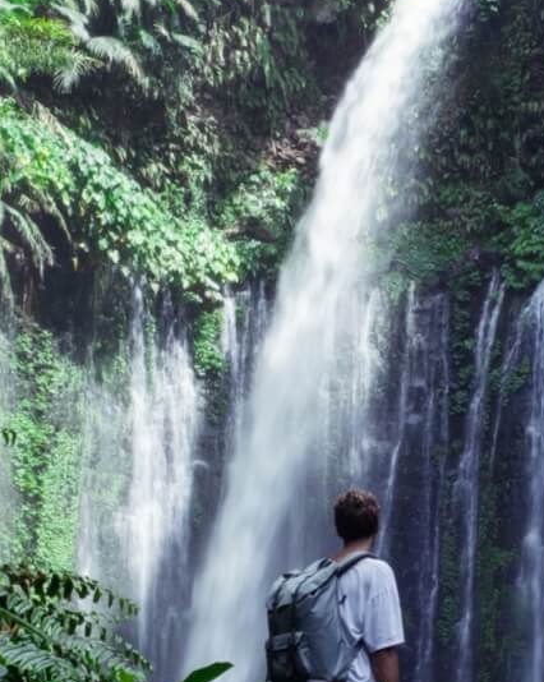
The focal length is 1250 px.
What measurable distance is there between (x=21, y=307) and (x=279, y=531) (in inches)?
170

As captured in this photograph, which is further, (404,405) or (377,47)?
(377,47)

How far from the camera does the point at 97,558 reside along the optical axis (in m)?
15.9

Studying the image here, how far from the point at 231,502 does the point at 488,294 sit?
4212 mm

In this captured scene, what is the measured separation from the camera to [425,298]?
16.0 metres

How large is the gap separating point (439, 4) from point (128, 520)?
8515 millimetres

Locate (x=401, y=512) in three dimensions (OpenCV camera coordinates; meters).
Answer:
(1.53, 2.04, 14.64)

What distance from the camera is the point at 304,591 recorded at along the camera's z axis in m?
4.27

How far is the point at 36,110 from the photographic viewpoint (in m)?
16.3

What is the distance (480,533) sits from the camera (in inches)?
546

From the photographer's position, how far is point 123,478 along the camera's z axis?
53.4 feet

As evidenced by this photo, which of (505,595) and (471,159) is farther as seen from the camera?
(471,159)

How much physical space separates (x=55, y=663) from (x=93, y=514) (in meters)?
14.0

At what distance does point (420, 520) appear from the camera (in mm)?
14546

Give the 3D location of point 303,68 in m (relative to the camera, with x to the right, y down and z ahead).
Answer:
(0.49, -4.00, 18.97)

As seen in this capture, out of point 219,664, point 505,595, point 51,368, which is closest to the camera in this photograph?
point 219,664

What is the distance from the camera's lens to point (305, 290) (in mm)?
17153

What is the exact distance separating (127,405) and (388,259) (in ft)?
12.9

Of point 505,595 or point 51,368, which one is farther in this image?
point 51,368

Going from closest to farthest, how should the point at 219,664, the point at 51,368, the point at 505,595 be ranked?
1. the point at 219,664
2. the point at 505,595
3. the point at 51,368

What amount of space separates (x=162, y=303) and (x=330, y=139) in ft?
12.1

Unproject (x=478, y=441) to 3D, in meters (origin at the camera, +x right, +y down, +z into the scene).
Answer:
(2.39, 1.16, 14.31)

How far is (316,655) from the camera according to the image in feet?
13.7
